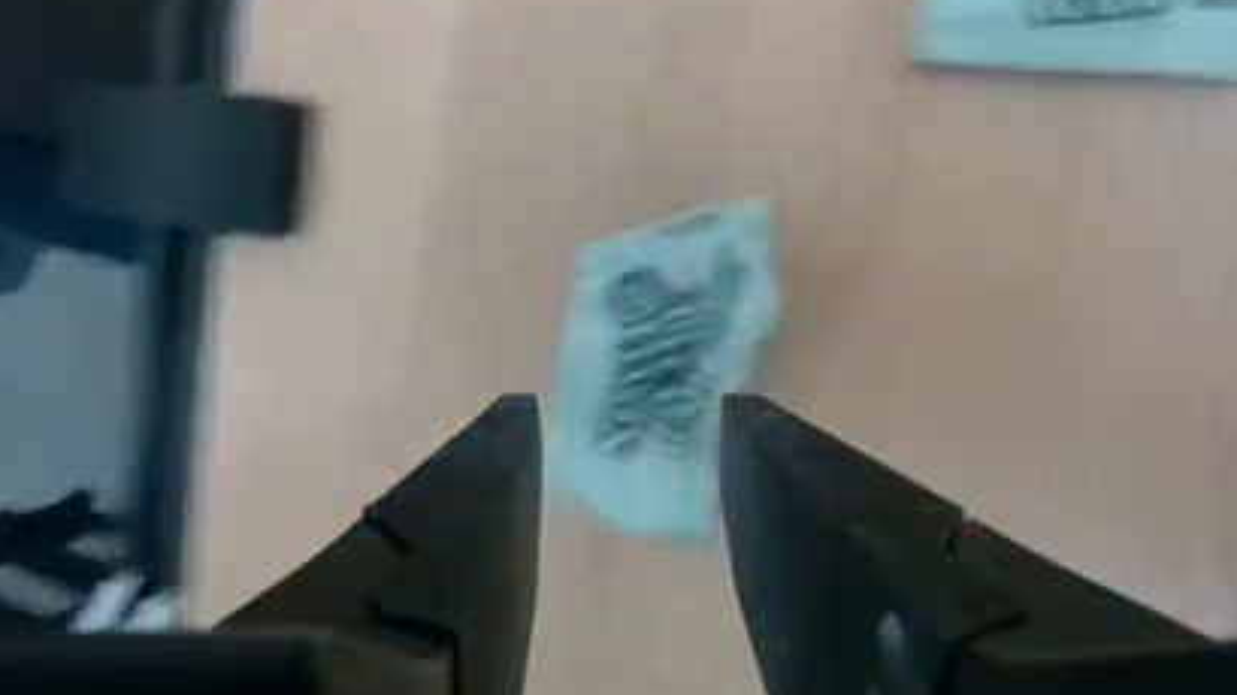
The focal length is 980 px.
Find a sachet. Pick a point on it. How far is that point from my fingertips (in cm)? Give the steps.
Where the fingertips would meet: at (625, 437), depth ≈ 10.9 cm
Sachet: at (663, 370), depth ≈ 14.8 cm
Ahead = object depth - fingertip depth = 14.8 - 10.9 = 3.9 cm
Right of the fingertips ≈ 1.0 cm
Down from the fingertips ≈ -0.4 cm
Distance = sqrt(ahead^2 + right^2 + down^2) = sqrt(3.9^2 + 1.0^2 + (-0.4)^2) = 4.0 cm
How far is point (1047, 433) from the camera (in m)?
0.13
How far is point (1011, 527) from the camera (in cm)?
13.1
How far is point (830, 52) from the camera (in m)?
0.14
